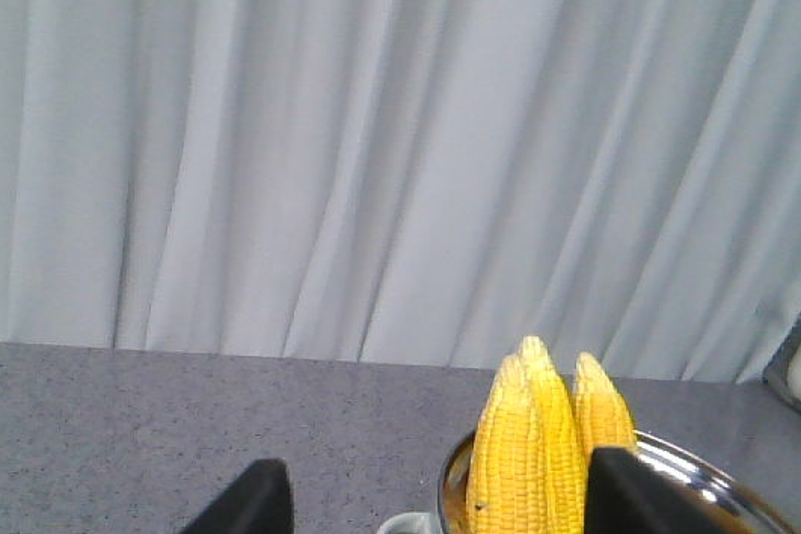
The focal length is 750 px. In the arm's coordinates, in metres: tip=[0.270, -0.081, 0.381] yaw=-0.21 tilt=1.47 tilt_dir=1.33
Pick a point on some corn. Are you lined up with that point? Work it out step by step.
Corn: pixel (506, 478)
Where the gripper would land, going straight down: below the picture
Offset right in the picture ≈ 0.090 m
Offset up in the picture ≈ 0.235 m
Picture right, in the arm's axes = (cos(yaw), sin(yaw)) = (cos(-0.21), sin(-0.21)) = (0.978, -0.208)
Picture up, in the arm's axes = (-sin(yaw), cos(yaw)) = (0.208, 0.978)
Move = offset right × picture right + offset up × picture up = 0.090 × (0.978, -0.208) + 0.235 × (0.208, 0.978) = (0.137, 0.211) m
Target = tip + move = (0.270, -0.081) + (0.137, 0.211) = (0.407, 0.130) m
Distance to move = √(0.137² + 0.211²) = 0.252 m
Lined up (within 0.02 m)? 0.252 ≥ 0.02, so no
